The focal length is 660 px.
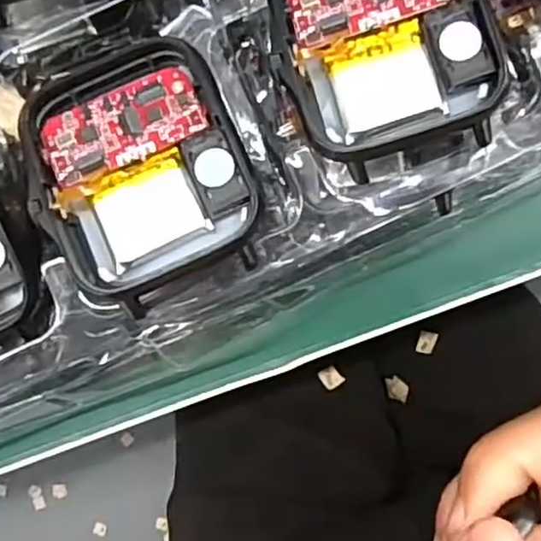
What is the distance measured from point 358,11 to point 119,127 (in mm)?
50

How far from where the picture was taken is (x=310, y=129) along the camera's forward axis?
0.120 m

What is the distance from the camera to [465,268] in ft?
0.607

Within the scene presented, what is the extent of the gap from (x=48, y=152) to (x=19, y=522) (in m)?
0.918

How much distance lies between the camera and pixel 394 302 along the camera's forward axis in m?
0.186

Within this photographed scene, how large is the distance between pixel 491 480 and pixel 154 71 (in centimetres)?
11.6

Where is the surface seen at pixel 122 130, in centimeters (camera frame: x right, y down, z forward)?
(-2.8, -2.6, 12.4)

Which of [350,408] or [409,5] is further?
[350,408]

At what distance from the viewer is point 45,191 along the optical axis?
12.2cm

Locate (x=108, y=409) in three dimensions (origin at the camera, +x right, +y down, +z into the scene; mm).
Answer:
(-44, 38, 183)

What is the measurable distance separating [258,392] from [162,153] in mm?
341

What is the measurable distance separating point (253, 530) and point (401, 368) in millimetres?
163

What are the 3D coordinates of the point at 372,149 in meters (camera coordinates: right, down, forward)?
(0.019, -0.022, 0.118)

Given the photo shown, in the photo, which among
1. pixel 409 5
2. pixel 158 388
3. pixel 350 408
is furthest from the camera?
pixel 350 408

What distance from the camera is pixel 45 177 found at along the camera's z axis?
123mm

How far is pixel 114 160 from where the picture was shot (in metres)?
0.124

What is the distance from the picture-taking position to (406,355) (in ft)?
1.559

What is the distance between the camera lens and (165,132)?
0.124m

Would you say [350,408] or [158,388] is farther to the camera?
[350,408]

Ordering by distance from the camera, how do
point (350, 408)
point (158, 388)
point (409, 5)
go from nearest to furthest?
point (409, 5) → point (158, 388) → point (350, 408)

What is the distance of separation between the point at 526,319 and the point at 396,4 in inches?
14.53

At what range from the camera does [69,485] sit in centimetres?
90.9
